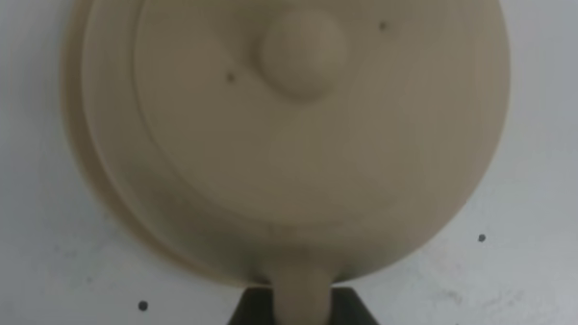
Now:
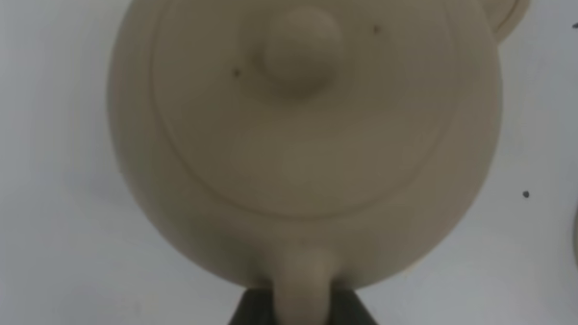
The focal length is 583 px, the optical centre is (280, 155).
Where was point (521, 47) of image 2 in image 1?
out of view
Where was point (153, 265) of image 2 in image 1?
out of view
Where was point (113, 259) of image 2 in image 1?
out of view
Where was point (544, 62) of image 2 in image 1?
out of view
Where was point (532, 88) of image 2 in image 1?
out of view
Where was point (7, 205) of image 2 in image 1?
out of view
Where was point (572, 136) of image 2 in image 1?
out of view
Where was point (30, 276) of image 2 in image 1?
out of view
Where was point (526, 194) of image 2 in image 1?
out of view
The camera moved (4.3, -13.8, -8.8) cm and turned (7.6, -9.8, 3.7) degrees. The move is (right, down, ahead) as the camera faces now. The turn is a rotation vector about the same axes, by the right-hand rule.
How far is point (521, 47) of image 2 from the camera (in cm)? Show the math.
Match in image 1: out of view, so can't triangulate
Estimated depth ≈ 24.4 cm
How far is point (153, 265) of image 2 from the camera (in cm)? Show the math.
Match in image 1: out of view, so can't triangulate
Estimated depth ≈ 26.6 cm
